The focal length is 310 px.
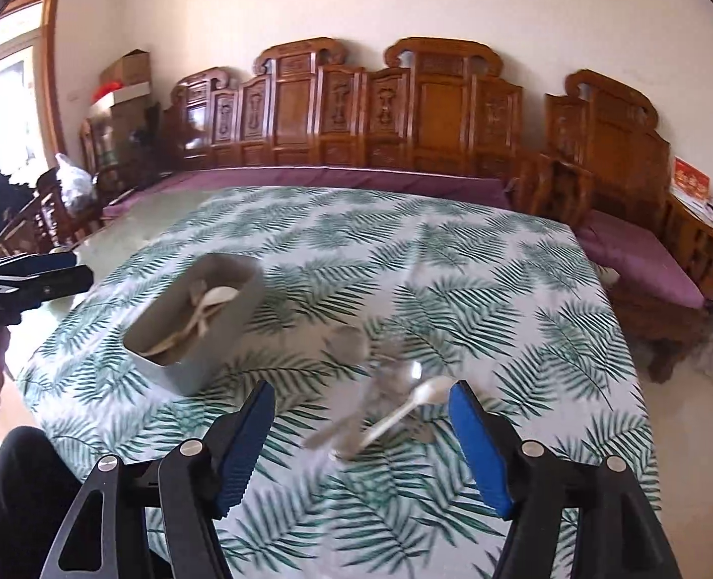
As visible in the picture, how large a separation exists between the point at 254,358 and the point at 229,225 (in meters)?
0.40

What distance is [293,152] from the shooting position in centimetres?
142.7

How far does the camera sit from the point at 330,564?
169mm

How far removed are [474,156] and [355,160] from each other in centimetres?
53.5

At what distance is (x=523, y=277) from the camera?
0.46 meters

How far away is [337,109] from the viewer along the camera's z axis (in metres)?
1.28

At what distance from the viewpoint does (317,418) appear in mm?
282

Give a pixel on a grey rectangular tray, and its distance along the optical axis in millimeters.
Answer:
[221, 341], 334 millimeters

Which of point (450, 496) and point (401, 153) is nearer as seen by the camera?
point (450, 496)

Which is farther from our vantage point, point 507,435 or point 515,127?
point 515,127

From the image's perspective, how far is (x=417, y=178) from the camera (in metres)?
1.18

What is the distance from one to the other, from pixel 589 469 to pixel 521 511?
32 millimetres

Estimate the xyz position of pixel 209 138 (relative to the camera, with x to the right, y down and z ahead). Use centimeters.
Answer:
(-87.2, -91.1, 153.9)

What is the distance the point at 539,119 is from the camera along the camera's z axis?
1.04 meters

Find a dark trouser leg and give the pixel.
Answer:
(15, 497)

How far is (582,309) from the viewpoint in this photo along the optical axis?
39.1 centimetres

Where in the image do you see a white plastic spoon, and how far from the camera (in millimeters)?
(405, 406), 275 millimeters

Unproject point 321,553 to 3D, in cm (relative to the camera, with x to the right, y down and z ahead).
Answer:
(-2.9, 20.5, 17.7)

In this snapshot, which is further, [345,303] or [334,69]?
[334,69]

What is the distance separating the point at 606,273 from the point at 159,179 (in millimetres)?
2220
